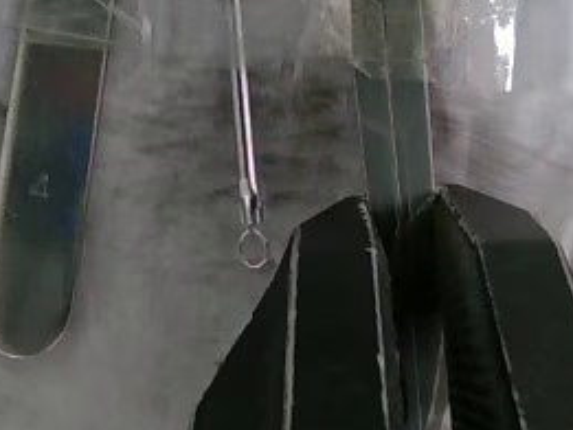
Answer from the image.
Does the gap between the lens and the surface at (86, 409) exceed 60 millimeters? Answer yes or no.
yes
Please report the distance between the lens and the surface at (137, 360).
110 millimeters
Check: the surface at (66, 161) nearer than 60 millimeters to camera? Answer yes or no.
no
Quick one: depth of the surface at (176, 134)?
107 millimeters
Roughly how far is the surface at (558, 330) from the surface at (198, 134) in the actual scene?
53 millimeters
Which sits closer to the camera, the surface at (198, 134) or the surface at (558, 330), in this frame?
the surface at (558, 330)
